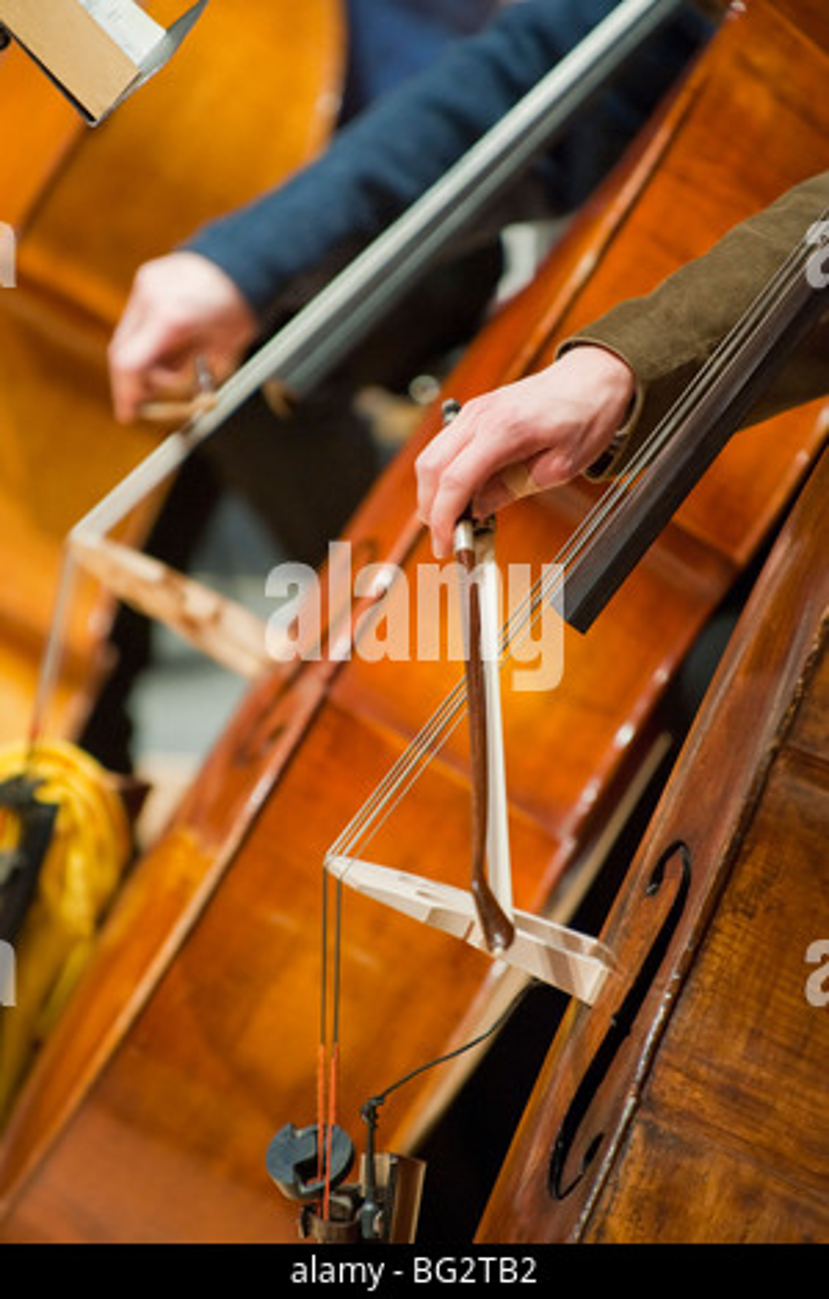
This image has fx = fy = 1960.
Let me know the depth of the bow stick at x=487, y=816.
roughly 109.6 centimeters
